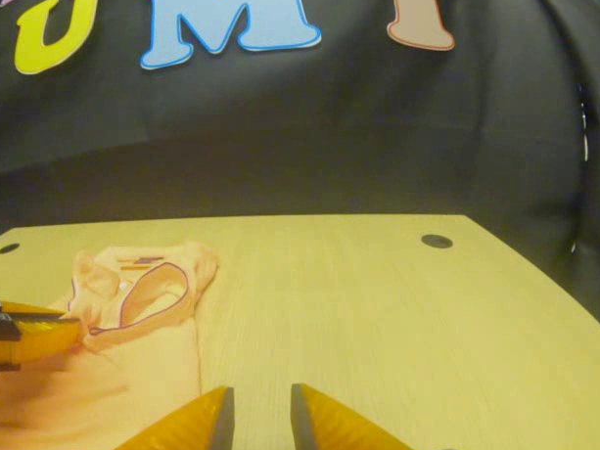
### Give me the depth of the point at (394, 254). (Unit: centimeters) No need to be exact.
About 44cm

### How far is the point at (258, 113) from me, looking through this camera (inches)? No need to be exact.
About 21in

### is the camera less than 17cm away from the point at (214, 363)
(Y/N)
N

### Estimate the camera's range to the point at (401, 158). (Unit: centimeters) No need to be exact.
About 58cm

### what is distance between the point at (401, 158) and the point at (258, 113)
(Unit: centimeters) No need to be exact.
About 28cm

